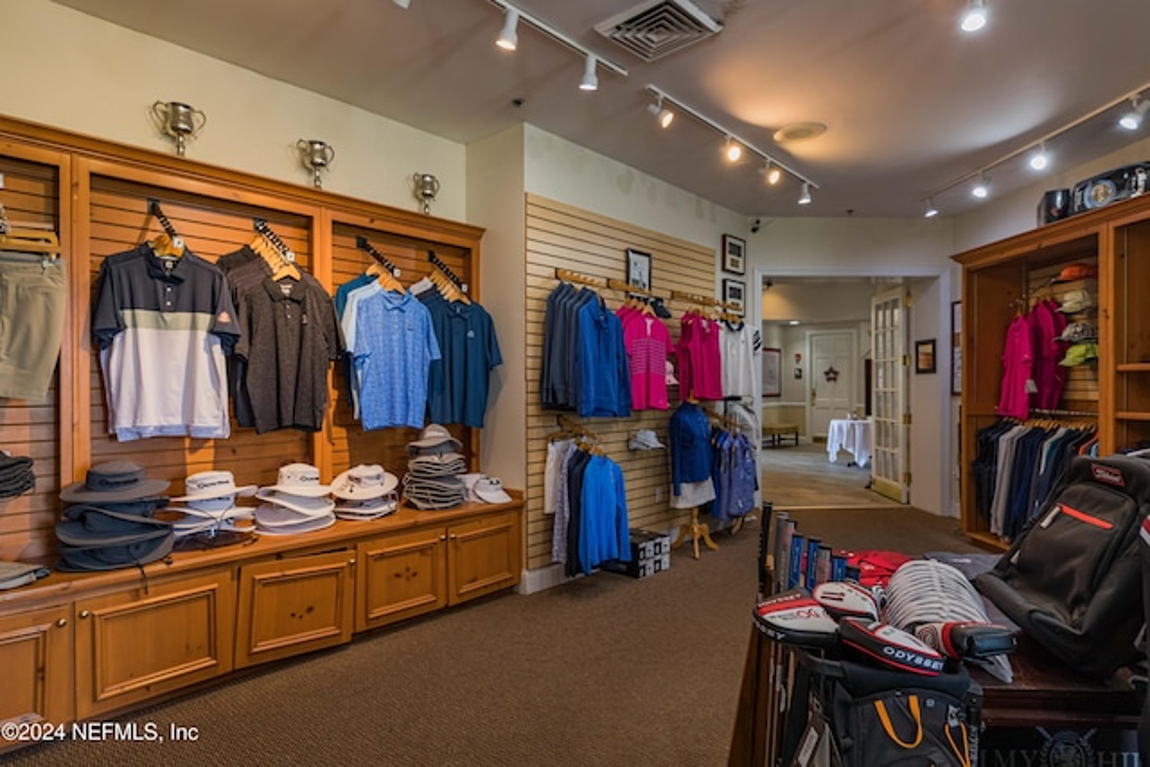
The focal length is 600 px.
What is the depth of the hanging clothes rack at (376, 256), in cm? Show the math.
Edge pixels: (355, 238), (400, 273)
Actual size ≈ 37.0 cm
Size in pixels = √((400 − 355)² + (273 − 238)²) = 57 px
Depth = focal length × actual size ÷ size in pixels = 600 × 37.0 ÷ 57 = 389.5 cm
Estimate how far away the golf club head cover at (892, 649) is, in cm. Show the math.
Edge pixels: (838, 625), (944, 668)
Actual size ≈ 20.3 cm
Size in pixels = √((944 − 838)² + (668 − 625)²) = 114 px
Depth = focal length × actual size ÷ size in pixels = 600 × 20.3 ÷ 114 = 106.8 cm
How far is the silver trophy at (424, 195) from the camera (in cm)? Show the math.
Edge pixels: (426, 173), (426, 213)
Actual size ≈ 27.7 cm
Size in pixels = 213 − 173 = 40 px
Depth = focal length × actual size ÷ size in pixels = 600 × 27.7 ÷ 40 = 415.5 cm
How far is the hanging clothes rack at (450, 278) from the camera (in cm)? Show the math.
Edge pixels: (428, 250), (470, 298)
Actual size ≈ 44.2 cm
Size in pixels = √((470 − 428)² + (298 − 250)²) = 64 px
Depth = focal length × actual size ÷ size in pixels = 600 × 44.2 ÷ 64 = 414.4 cm
